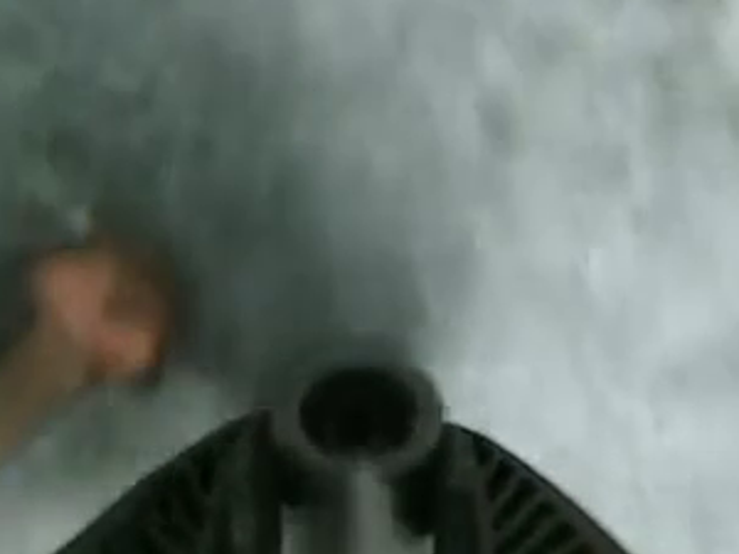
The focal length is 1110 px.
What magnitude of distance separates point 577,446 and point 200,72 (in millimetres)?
64

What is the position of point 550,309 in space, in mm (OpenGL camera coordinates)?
(22, -4, -134)

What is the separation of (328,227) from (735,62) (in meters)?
0.052

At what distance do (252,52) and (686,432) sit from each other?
0.070 metres

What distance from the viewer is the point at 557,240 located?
133mm

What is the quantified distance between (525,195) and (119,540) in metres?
0.061

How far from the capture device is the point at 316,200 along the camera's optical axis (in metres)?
0.133

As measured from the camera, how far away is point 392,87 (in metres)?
0.131

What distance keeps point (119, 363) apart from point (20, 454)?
0.071 ft

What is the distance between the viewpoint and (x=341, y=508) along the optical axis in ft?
0.369

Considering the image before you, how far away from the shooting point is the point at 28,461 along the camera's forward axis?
13.6 cm

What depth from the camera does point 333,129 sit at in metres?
0.132

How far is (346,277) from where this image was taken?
0.439 ft

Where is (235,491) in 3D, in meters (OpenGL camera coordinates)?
(-0.013, -0.021, -0.112)

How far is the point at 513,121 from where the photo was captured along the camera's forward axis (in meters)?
0.132

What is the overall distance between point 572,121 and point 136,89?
52 mm

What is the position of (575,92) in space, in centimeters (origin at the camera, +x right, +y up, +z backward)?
(2.5, 2.2, -13.1)

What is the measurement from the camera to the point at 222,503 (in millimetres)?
110
